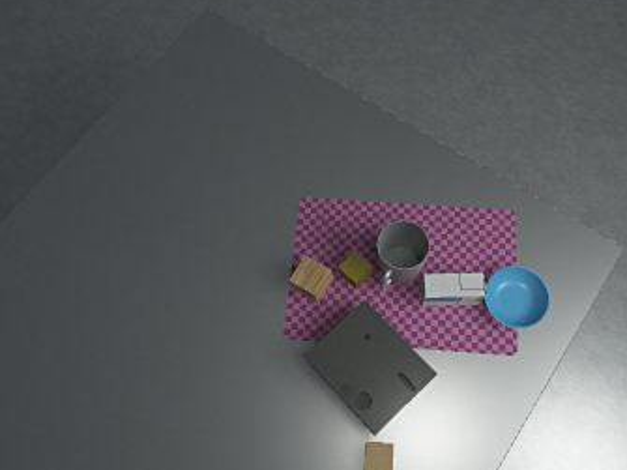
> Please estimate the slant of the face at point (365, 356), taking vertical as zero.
Around 90 degrees
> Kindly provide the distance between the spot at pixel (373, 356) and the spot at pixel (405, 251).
Around 209 mm
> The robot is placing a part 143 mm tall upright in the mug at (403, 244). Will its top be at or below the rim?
No
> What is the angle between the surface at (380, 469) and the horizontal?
Around 0 degrees
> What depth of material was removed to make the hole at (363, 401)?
Around 13 mm
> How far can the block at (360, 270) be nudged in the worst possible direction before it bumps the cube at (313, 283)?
Around 13 mm
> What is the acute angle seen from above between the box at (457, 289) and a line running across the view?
Around 1 degree
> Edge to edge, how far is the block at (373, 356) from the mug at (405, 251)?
Around 31 mm
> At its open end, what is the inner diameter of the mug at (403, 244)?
Around 80 mm
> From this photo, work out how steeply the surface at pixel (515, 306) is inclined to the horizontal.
Around 1 degree
